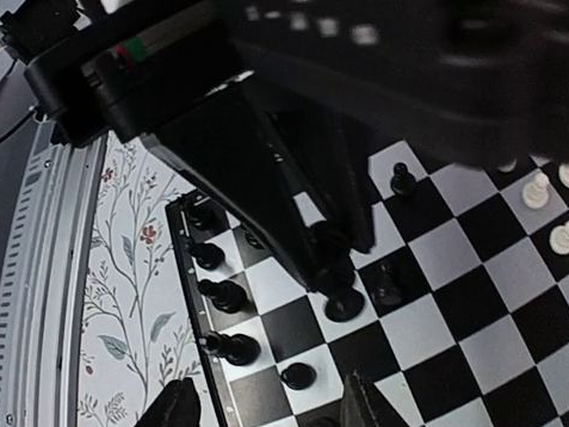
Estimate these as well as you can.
**Question:** The point at (431, 294) is it farther from camera than the point at (19, 67)?
**Answer:** no

**Question:** Is the point at (410, 116) or is the point at (438, 204) the farther one from the camera? Use a full sentence.
**Answer:** Checking the point at (410, 116) against the point at (438, 204), the farther from the camera turns out to be the point at (438, 204).

**Question:** Which sits further from the lens, the point at (104, 396) or the point at (280, 351)? Use a full sentence.
**Answer:** Measured from the camera, the farther of the point at (280, 351) and the point at (104, 396) is the point at (104, 396).

